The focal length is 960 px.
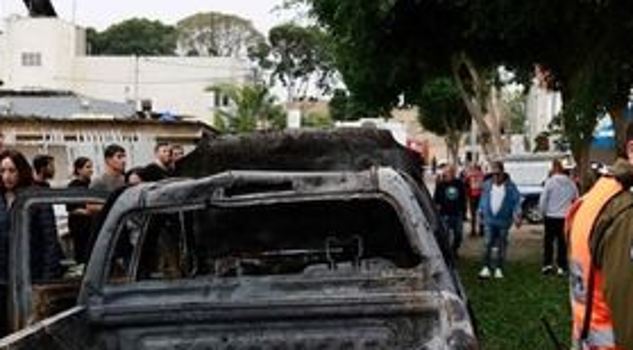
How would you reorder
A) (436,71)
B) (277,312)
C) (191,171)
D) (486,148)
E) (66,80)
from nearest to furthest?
(277,312)
(191,171)
(436,71)
(486,148)
(66,80)

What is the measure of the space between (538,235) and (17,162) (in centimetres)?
1676

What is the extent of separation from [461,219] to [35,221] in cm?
955

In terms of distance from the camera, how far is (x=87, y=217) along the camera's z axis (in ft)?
28.8

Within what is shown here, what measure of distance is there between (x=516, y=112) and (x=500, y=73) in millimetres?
46452

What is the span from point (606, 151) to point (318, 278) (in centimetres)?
2814

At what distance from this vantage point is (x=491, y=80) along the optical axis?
1122 inches

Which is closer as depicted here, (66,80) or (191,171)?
(191,171)

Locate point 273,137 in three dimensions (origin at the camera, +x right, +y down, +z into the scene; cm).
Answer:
(-32, -28, 720)

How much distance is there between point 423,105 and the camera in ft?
139

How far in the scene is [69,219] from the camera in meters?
9.07

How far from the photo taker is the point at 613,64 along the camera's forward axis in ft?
42.5

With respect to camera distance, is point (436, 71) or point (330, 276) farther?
point (436, 71)

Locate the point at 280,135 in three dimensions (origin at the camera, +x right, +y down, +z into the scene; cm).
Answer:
(-27, -29, 720)

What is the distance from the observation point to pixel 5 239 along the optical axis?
7.15 metres

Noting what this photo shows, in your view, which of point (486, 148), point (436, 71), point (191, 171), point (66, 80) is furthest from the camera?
point (66, 80)

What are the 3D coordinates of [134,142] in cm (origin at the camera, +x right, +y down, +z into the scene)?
(-518, -93, 2760)

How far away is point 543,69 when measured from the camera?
757 inches

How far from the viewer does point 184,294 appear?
4.53 meters

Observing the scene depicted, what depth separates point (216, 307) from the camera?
4433 millimetres

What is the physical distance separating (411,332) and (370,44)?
45.6ft

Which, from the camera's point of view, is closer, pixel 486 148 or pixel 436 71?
pixel 436 71

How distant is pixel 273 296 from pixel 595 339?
1821 millimetres
